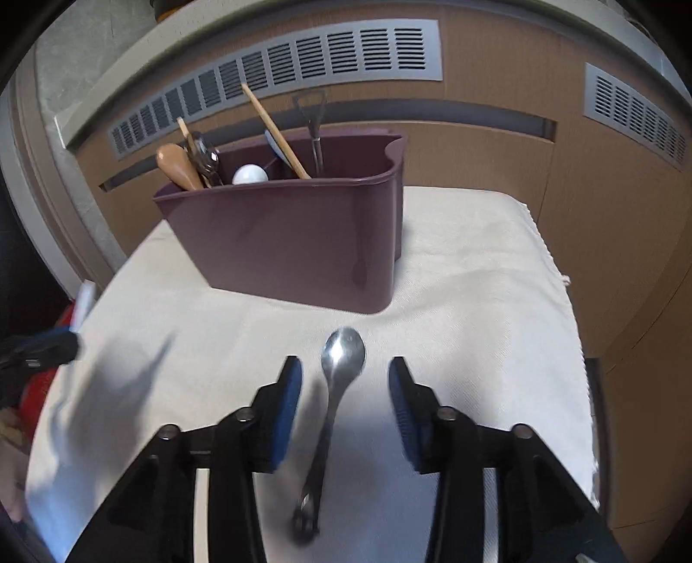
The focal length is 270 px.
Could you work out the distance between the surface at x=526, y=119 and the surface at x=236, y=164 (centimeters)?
32.6 centimeters
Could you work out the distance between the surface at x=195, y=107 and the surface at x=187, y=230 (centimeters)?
25.8 centimeters
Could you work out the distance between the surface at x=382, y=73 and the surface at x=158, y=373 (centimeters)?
36.6 centimeters
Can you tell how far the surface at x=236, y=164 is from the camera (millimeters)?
200 millimeters
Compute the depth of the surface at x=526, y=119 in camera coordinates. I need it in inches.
8.3 inches
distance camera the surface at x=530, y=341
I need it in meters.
0.141 meters
